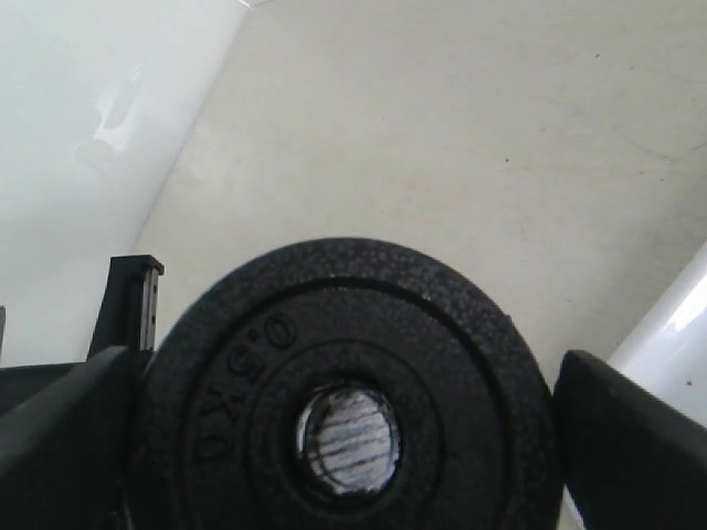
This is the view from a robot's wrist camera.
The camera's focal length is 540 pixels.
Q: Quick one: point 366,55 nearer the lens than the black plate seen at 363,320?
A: no
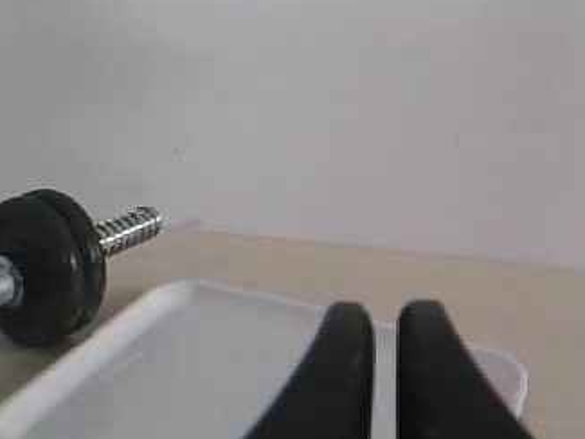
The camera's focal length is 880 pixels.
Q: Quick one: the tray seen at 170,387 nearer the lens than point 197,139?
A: yes
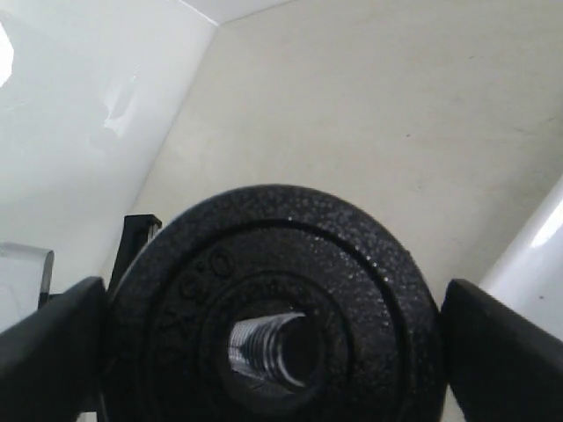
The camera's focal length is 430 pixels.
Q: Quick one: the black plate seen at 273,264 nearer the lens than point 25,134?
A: yes
